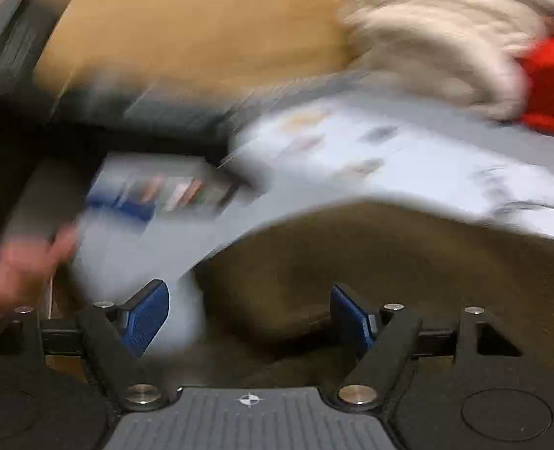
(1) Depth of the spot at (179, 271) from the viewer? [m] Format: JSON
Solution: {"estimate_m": 0.375}
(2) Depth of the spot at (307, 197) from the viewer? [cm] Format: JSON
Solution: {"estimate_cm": 49.8}
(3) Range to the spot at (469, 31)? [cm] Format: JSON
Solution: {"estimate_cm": 76.7}
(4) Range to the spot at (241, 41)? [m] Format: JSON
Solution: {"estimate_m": 0.870}
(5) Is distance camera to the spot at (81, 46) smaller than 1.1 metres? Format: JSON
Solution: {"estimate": true}
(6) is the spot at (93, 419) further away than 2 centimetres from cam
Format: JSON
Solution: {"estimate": true}
